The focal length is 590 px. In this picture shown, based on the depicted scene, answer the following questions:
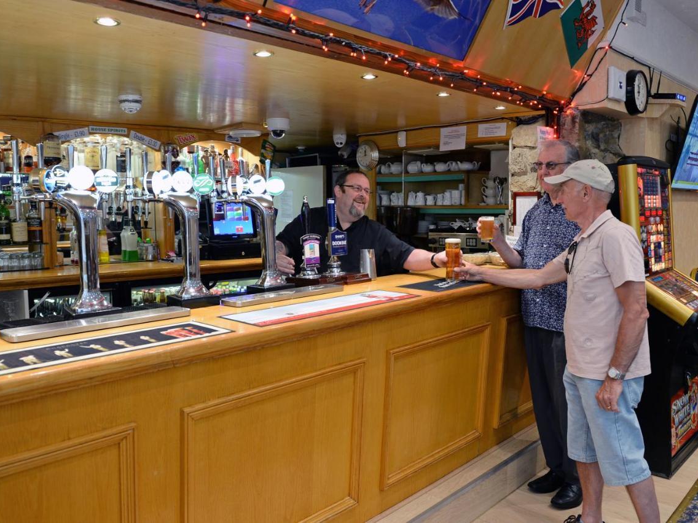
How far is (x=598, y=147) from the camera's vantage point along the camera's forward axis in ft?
15.1

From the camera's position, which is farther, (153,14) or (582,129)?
(582,129)

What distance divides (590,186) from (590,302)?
0.48 meters

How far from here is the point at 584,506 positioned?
2.66 meters

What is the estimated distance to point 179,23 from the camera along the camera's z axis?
2.54m

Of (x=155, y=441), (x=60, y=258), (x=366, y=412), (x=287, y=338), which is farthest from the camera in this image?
(x=60, y=258)

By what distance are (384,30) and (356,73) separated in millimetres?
508

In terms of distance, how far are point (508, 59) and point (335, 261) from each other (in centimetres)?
194

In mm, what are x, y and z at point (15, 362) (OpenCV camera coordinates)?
(-832, 252, 1468)

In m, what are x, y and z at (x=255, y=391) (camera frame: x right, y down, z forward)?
(-0.30, 0.42, 1.90)

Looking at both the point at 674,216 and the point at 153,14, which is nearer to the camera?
the point at 153,14

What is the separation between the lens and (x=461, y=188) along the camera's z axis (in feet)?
19.7

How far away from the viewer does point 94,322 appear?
73.3 inches

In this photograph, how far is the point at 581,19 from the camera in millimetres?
3865

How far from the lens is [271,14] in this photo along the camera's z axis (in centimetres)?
261

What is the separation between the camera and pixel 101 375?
1.49 meters

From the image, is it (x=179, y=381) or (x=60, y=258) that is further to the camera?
(x=60, y=258)

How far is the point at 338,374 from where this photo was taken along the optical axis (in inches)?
86.6

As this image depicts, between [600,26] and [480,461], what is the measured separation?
3.02m

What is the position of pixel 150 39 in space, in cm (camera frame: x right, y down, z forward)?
(-94, -105, 279)

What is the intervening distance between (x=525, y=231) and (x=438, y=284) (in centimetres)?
64

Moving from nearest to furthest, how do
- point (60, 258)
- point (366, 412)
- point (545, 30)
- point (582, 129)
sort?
1. point (366, 412)
2. point (545, 30)
3. point (582, 129)
4. point (60, 258)

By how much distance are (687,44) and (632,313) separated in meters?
4.57
